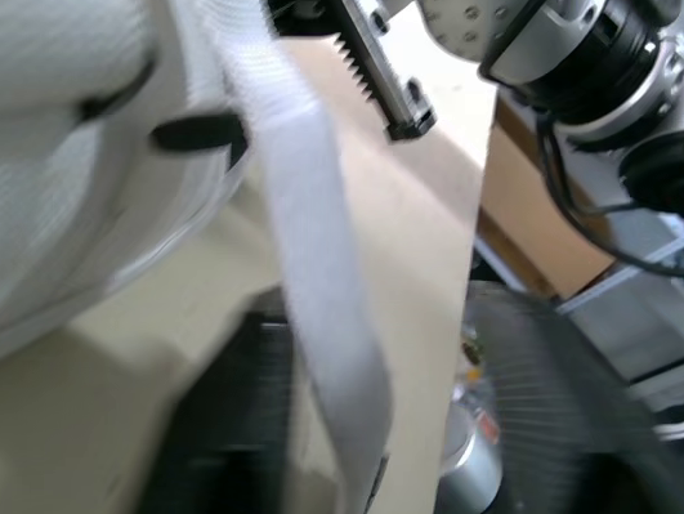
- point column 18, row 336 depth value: 10cm
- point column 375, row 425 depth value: 8cm
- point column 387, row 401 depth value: 8cm
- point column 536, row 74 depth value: 22cm
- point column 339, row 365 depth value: 7cm
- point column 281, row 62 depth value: 7cm
